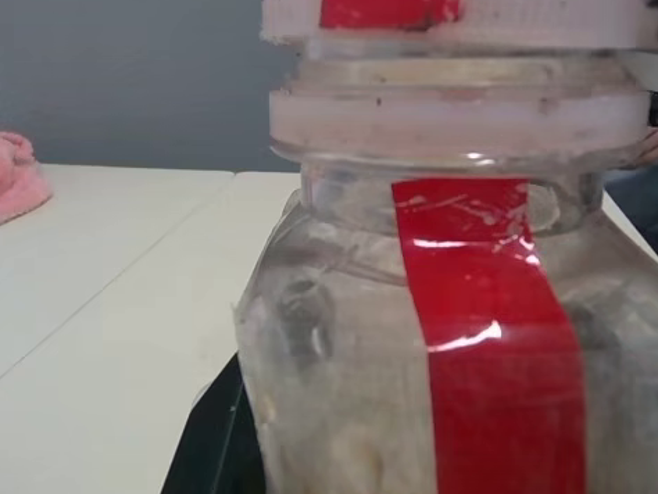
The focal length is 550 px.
Depth reading at the spot at pixel (178, 239)? (in metres)
0.466
distance from camera to the spot at pixel (74, 317)? (in metres)
0.359
So how far away from us is the spot at pixel (267, 471) in this picture? (in metres)
0.066
Looking at this photo, what's the depth of the spot at pixel (14, 401)? (in metres)
0.284
How much more remote from the camera is the spot at pixel (0, 360) than the spot at pixel (617, 156)? (in metres)
0.253
How far is the spot at pixel (14, 401) from the spot at pixel (617, 156)? (in metres)
0.306
How far away does the spot at pixel (233, 490) sit from the point where this was shot? (in metres)
0.061
